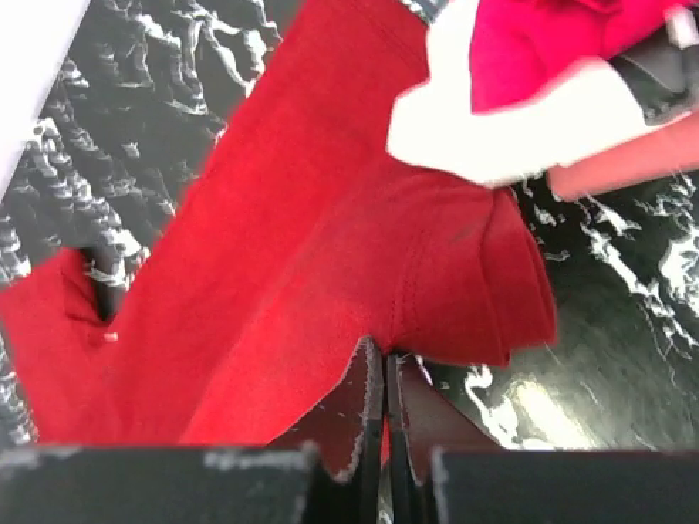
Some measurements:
> camera to the spot at (240,457) distance pls
I need it in inches.
1.4 in
> Please tell me whether the spot at (550,237) or the spot at (246,300) is farther from the camera.
the spot at (246,300)
> between the spot at (340,73) and the spot at (47,320) which is further from camera
the spot at (47,320)
> From this vantage point, how far off is the spot at (87,271) in inches?
22.0 in
> Please tell me the depth of the spot at (684,27) as seen from the camera. I need it in inches.
6.9 in
